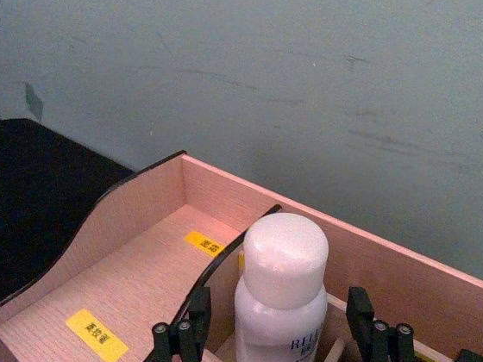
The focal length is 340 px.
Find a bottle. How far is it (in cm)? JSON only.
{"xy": [279, 293], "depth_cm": 13.7}
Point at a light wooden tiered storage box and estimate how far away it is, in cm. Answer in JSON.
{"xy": [128, 268], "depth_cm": 26.3}
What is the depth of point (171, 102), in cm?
41.9
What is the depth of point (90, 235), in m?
0.253
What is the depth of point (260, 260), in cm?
13.5
